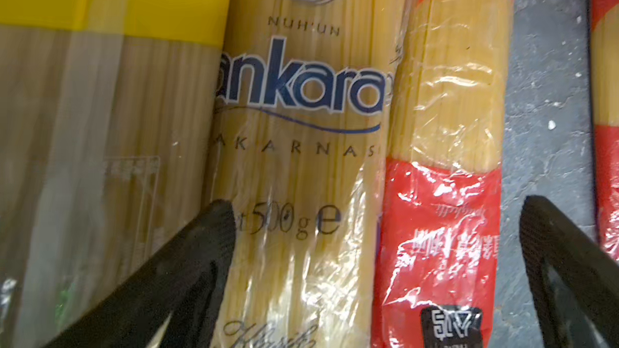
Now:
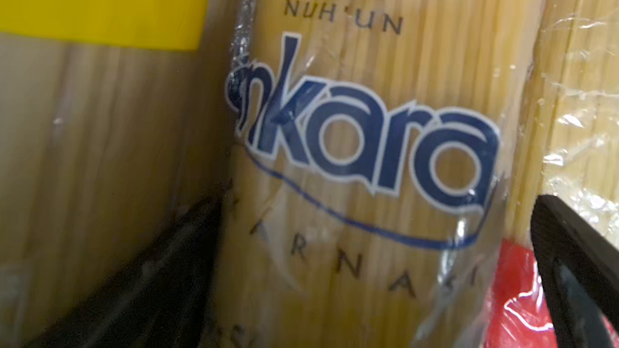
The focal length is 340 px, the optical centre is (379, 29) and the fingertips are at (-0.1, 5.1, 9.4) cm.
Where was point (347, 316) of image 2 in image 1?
[325, 169]
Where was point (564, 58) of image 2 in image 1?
[423, 47]
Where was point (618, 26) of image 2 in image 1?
[452, 28]
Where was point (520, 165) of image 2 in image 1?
[401, 112]
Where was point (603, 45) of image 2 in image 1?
[444, 39]
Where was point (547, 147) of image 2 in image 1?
[416, 101]
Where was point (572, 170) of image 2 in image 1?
[430, 112]
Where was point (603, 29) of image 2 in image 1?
[443, 29]
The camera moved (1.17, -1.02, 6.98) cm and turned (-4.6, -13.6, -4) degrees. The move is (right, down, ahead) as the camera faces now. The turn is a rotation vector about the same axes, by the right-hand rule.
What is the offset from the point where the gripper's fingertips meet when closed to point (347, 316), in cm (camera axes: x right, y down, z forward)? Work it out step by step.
In image 1: (325, 169)
Lens distortion: small
Corrected for the turn = (325, 169) rotated by (4.6, 13.6, 4) degrees = (398, 135)
Parallax in y = 135 - 316 = -181 px
Pixels from centre = 135 - 29 = 106 px
Depth = (focal length * move down - pixels from centre * move ahead) / parallax = (340 * (-1.02) - 106 * 6.98) / (-181) = (-346.8 - 739.88) / (-181) = -1086.68 / (-181) = 6.0 cm
Right of the camera ~ -0.6 cm
Down from the camera ~ 4.8 cm
Offset = (right, down, depth) - fingertips = (-0.6, 4.8, 6.0) - (-0.1, 5.1, 9.4) = (-0.5, -0.3, -3.4) cm
Between the fingers? no
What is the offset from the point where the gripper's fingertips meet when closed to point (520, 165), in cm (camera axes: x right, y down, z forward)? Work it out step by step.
In image 1: (401, 112)
Lens distortion: small
Corrected for the turn = (401, 112) rotated by (4.6, 13.6, 4) degrees = (479, 91)
Parallax in y = 91 - 165 = -74 px
Pixels from centre = 91 - 29 = 62 px
Depth = (focal length * move down - pixels from centre * move ahead) / parallax = (340 * (-1.02) - 62 * 6.98) / (-74) = (-346.8 - 432.76) / (-74) = -779.56 / (-74) = 10.5 cm
Right of the camera ~ 4.4 cm
Down from the camera ~ 3.9 cm
Offset = (right, down, depth) - fingertips = (4.4, 3.9, 10.5) - (-0.1, 5.1, 9.4) = (4.5, -1.2, 1.1) cm
Between the fingers? maybe
